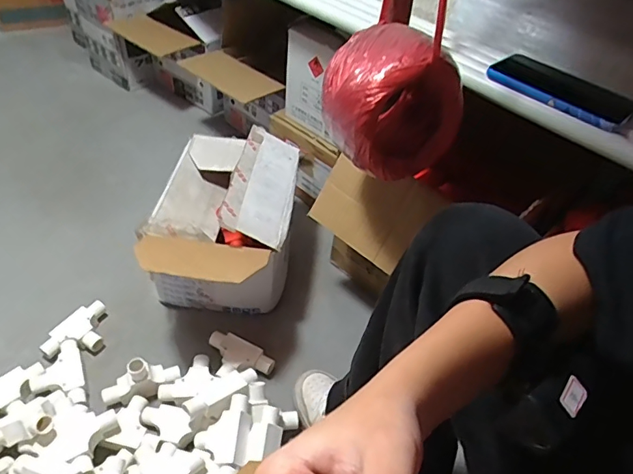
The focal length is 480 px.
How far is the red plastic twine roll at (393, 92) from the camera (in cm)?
56.4
